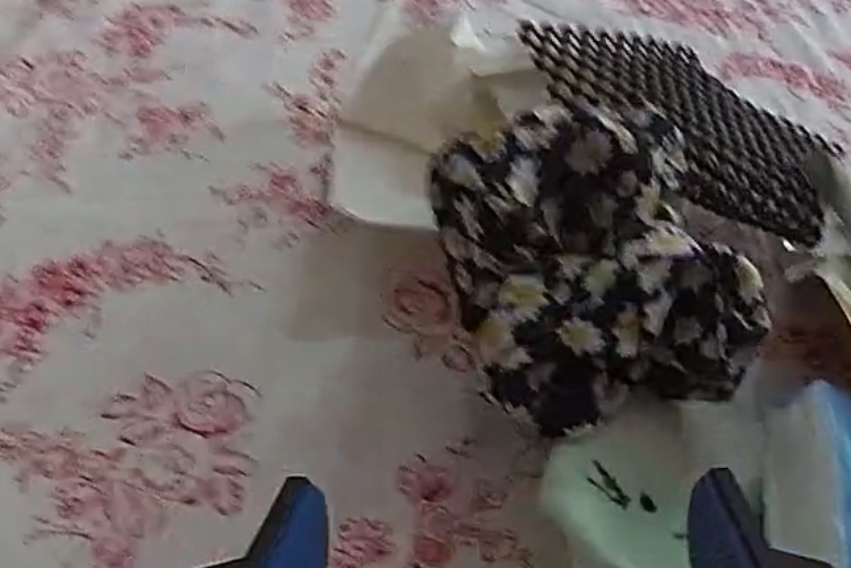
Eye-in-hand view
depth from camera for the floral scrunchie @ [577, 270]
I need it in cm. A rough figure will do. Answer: 15 centimeters
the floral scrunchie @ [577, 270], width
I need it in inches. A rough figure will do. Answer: 2 inches
